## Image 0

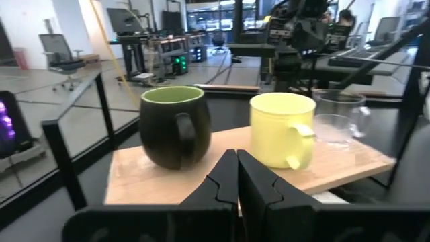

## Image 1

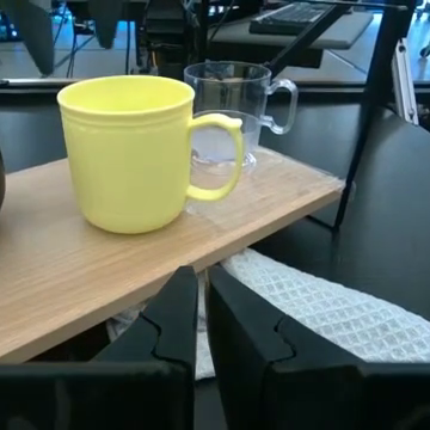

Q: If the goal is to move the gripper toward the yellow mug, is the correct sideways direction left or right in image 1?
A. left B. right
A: A.
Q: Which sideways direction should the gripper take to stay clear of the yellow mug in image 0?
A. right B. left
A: B.
